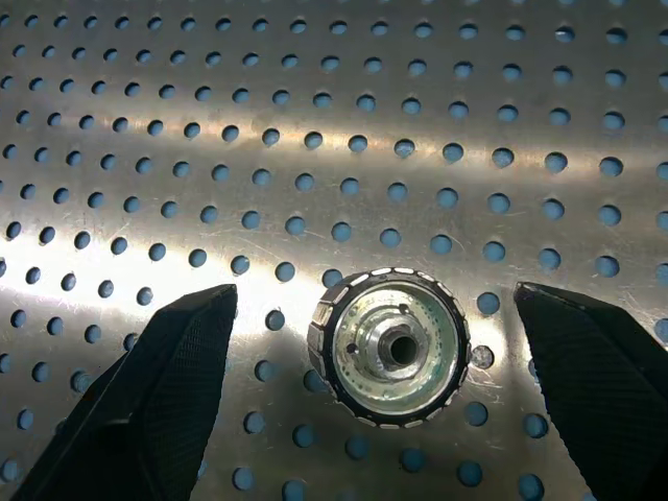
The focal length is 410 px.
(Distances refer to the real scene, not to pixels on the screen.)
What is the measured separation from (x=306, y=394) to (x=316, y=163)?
8.2 centimetres

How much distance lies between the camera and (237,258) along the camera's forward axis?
0.494 feet

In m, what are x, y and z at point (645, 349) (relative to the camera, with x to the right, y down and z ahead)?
(0.052, 0.016, 0.067)

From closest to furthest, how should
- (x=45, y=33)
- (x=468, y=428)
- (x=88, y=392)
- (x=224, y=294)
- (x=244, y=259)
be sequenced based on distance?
1. (x=88, y=392)
2. (x=224, y=294)
3. (x=468, y=428)
4. (x=244, y=259)
5. (x=45, y=33)

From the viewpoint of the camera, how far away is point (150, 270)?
0.153 m

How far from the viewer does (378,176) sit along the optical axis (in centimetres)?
15.1

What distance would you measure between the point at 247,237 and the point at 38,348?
8.6 centimetres

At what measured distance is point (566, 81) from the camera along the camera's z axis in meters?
0.152

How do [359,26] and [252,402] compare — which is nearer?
[252,402]

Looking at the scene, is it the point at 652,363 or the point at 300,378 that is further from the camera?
the point at 300,378

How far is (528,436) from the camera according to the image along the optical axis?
0.121m

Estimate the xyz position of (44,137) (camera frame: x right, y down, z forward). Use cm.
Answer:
(-12.2, -4.8, 17.8)

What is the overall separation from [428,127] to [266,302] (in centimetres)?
8.7

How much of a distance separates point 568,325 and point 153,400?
77mm

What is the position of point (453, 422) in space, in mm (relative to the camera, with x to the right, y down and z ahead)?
(38, 52, 125)

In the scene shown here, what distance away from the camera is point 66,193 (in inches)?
6.68

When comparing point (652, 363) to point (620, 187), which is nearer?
point (652, 363)

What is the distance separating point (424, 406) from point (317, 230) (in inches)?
2.77

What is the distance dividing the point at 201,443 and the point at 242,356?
0.199 ft

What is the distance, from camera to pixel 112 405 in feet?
0.195

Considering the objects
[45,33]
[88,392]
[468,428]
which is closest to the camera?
[88,392]

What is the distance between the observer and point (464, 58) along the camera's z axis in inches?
6.30

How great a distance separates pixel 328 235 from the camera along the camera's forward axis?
0.148m
